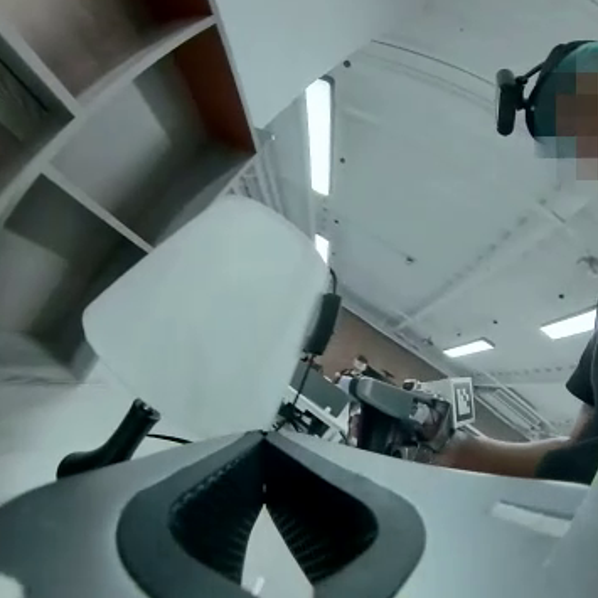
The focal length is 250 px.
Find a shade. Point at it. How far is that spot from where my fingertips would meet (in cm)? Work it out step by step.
Where the fingertips would meet: at (280, 430), depth ≈ 11.0 cm
Shade: at (208, 327), depth ≈ 17.1 cm
Ahead = object depth − fingertip depth = 17.1 − 11.0 = 6.1 cm
Right of the fingertips ≈ -4.6 cm
Down from the fingertips ≈ -4.3 cm
Distance = √(ahead² + right² + down²) = √(6.1² + (-4.6)² + (-4.3)²) = 8.8 cm
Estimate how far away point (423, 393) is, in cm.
29.5
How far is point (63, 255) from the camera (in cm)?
37.2
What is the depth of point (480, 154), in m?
1.271
